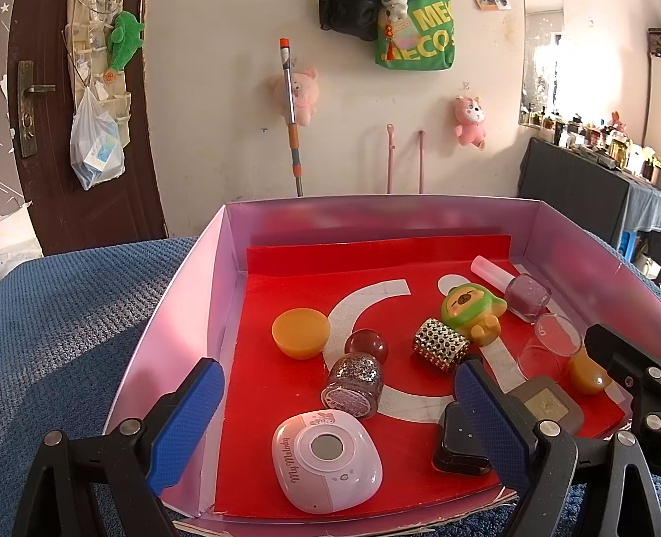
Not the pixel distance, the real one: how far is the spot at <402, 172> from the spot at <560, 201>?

Approximately 76.6 centimeters

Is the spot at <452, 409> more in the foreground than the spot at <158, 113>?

Yes

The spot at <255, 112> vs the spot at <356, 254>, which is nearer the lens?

The spot at <356, 254>

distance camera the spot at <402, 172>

Approximately 132.9 centimeters

